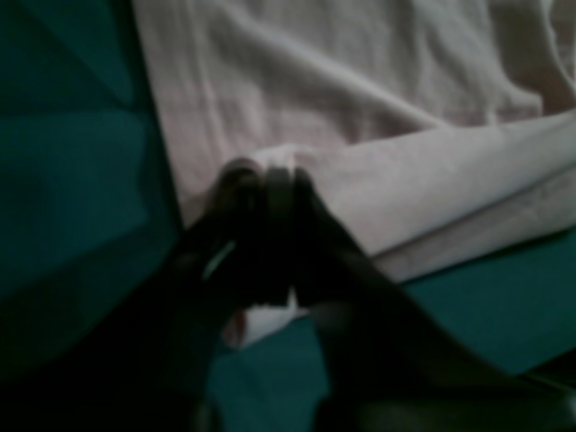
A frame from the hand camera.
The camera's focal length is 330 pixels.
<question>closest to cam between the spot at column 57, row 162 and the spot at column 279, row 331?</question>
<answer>the spot at column 57, row 162</answer>
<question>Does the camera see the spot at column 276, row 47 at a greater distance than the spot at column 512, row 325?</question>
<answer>nope</answer>
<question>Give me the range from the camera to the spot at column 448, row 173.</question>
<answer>7.0 inches</answer>
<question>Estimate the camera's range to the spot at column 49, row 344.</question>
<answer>5.1 inches</answer>
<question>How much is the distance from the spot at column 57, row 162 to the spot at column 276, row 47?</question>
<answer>4.6 inches</answer>
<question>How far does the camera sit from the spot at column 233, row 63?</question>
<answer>6.2 inches</answer>
